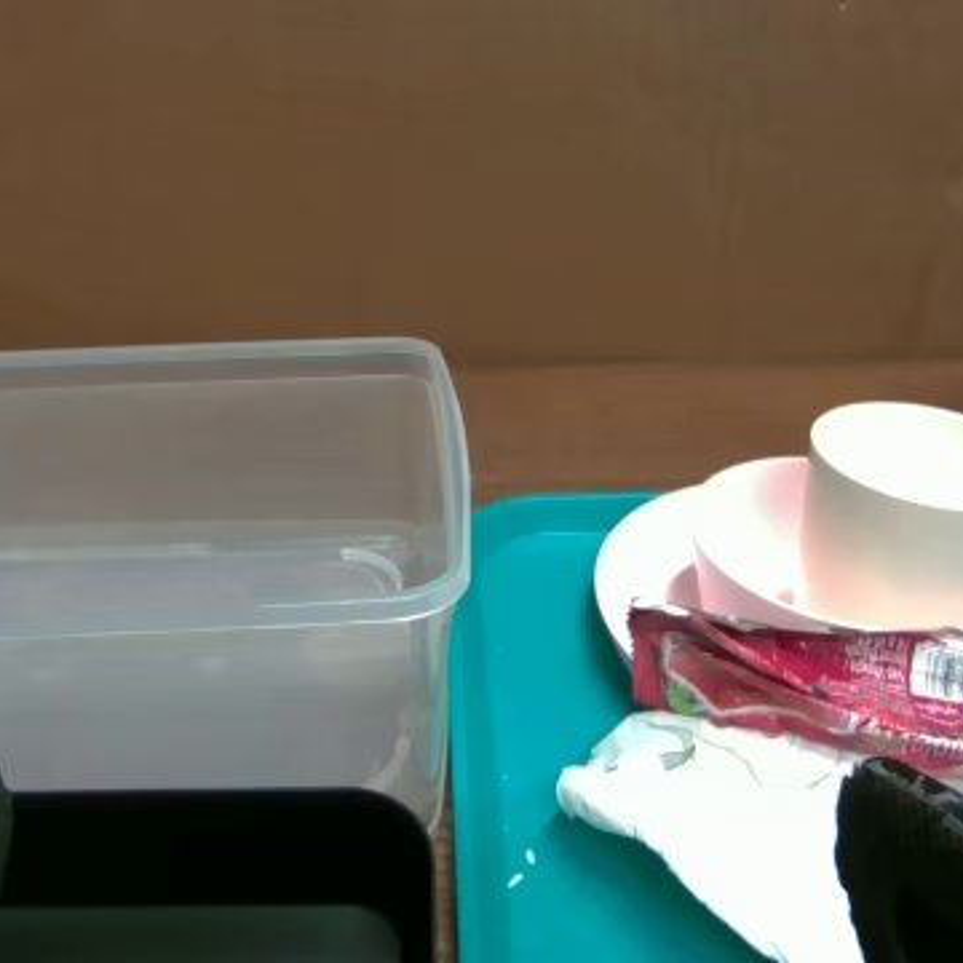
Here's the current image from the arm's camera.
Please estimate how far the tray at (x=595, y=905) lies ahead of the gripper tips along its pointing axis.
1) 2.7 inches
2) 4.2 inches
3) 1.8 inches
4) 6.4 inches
2
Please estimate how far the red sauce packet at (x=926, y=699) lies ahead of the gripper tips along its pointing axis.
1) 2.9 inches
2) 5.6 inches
2
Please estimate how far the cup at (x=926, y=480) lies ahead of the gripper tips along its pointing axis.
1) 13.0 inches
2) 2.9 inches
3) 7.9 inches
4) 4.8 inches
3
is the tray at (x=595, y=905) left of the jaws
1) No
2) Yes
1
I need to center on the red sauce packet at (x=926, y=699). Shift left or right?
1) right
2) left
1
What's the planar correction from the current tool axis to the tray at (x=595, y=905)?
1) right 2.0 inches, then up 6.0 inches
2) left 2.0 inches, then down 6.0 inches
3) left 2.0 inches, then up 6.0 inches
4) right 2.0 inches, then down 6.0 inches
4
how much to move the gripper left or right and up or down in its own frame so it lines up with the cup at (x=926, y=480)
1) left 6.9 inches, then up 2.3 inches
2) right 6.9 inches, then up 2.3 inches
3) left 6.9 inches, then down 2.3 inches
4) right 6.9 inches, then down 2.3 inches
4
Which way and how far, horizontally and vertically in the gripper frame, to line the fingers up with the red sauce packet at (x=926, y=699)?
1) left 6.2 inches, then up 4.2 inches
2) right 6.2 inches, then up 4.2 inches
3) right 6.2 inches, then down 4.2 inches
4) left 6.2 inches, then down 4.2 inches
3
